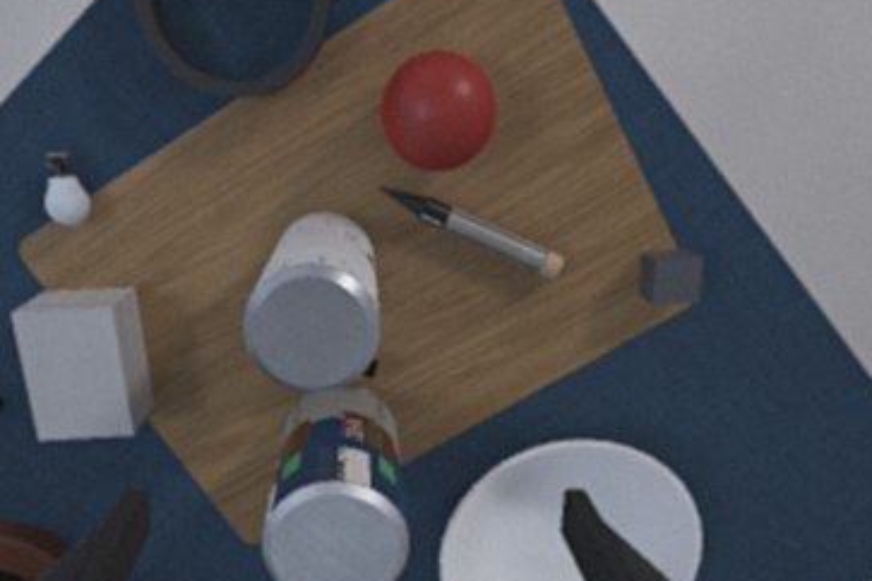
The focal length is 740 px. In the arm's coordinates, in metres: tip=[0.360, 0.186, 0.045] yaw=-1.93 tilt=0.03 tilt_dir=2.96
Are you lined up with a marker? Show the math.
Marker: pixel (479, 231)
Spot straight below the gripper: (357, 337)
Gap right in the picture ≈ 0.065 m
Gap up in the picture ≈ 0.020 m
Picture right, in the arm's axes = (cos(yaw), sin(yaw)) = (cos(-1.93), sin(-1.93)) = (-0.352, -0.936)
Picture up, in the arm's axes = (-sin(yaw), cos(yaw)) = (0.936, -0.352)
Move = gap right × picture right + gap up × picture up = 0.065 × (-0.352, -0.936) + 0.020 × (0.936, -0.352) = (-0.004, -0.068) m
Target = tip + move = (0.360, 0.186) + (-0.004, -0.068) = (0.356, 0.118) m
Distance to move = √((-0.004)² + (-0.068)²) = 0.068 m
Lined up (within 0.02 m)? 0.068 ≥ 0.02, so no
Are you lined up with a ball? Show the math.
Ball: pixel (438, 111)
Spot straight below the gripper: (357, 337)
Gap right in the picture ≈ 0.036 m
Gap up in the picture ≈ 0.082 m
Picture right, in the arm's axes = (cos(yaw), sin(yaw)) = (cos(-1.93), sin(-1.93)) = (-0.352, -0.936)
Picture up, in the arm's axes = (-sin(yaw), cos(yaw)) = (0.936, -0.352)
Move = gap right × picture right + gap up × picture up = 0.036 × (-0.352, -0.936) + 0.082 × (0.936, -0.352) = (0.064, -0.063) m
Target = tip + move = (0.360, 0.186) + (0.064, -0.063) = (0.424, 0.123) m
Distance to move = √(0.064² + (-0.063)²) = 0.090 m
Lined up (within 0.02 m)? 0.090 ≥ 0.02, so no
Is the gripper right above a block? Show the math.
Block: pixel (85, 363)
Spot straight below the gripper: (357, 337)
Gap right in the picture ≈ -0.140 m
Gap up in the picture ≈ -0.046 m
Picture right, in the arm's axes = (cos(yaw), sin(yaw)) = (cos(-1.93), sin(-1.93)) = (-0.352, -0.936)
Picture up, in the arm's axes = (-sin(yaw), cos(yaw)) = (0.936, -0.352)
Move = gap right × picture right + gap up × picture up = -0.140 × (-0.352, -0.936) + (-0.046) × (0.936, -0.352) = (0.006, 0.147) m
Target = tip + move = (0.360, 0.186) + (0.006, 0.147) = (0.366, 0.333) m
Distance to move = √(0.006² + 0.147²) = 0.147 m
Lined up (within 0.02 m)? 0.147 ≥ 0.02, so no
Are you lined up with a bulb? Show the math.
Bulb: pixel (66, 193)
Spot straight below the gripper: (357, 337)
Gap right in the picture ≈ -0.148 m
Gap up in the picture ≈ 0.038 m
Picture right, in the arm's axes = (cos(yaw), sin(yaw)) = (cos(-1.93), sin(-1.93)) = (-0.352, -0.936)
Picture up, in the arm's axes = (-sin(yaw), cos(yaw)) = (0.936, -0.352)
Move = gap right × picture right + gap up × picture up = -0.148 × (-0.352, -0.936) + 0.038 × (0.936, -0.352) = (0.088, 0.125) m
Target = tip + move = (0.360, 0.186) + (0.088, 0.125) = (0.448, 0.311) m
Distance to move = √(0.088² + 0.125²) = 0.153 m
Lined up (within 0.02 m)? 0.153 ≥ 0.02, so no
